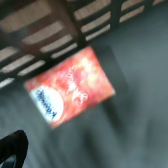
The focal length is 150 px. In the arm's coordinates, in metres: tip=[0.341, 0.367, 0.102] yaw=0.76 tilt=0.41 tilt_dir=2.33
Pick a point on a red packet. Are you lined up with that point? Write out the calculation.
Red packet: pixel (71, 86)
Spot straight below the gripper: (102, 108)
Offset right in the image: about -0.035 m
Offset up in the image: about 0.027 m
Image right, in the arm's axes = (cos(yaw), sin(yaw)) = (cos(0.76), sin(0.76)) = (0.725, 0.689)
Image up, in the arm's axes = (-sin(yaw), cos(yaw)) = (-0.689, 0.725)
Move = offset right * image right + offset up * image up = -0.035 * (0.725, 0.689) + 0.027 * (-0.689, 0.725) = (-0.044, -0.005) m
New position = tip + move = (0.341, 0.367) + (-0.044, -0.005) = (0.297, 0.362) m
Length of the move = sqrt((-0.044)^2 + (-0.005)^2) = 0.044 m
Lined up (within 0.02 m)? 0.044 >= 0.02, so no
